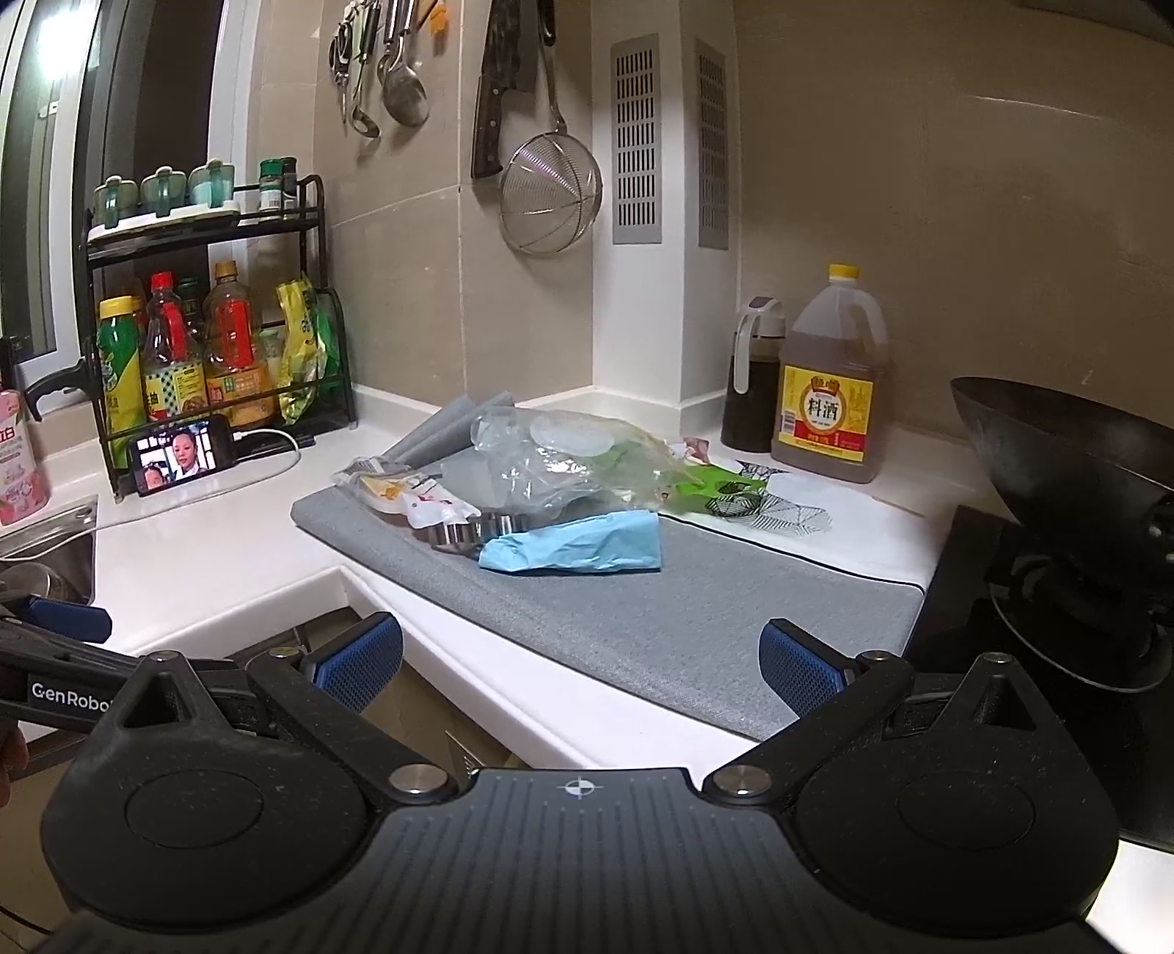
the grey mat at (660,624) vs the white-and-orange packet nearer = the grey mat
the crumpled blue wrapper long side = 0.14 metres
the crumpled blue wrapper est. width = 0.04 metres
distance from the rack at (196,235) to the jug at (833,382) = 0.89 metres
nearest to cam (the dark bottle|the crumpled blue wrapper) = the crumpled blue wrapper
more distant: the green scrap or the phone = the phone
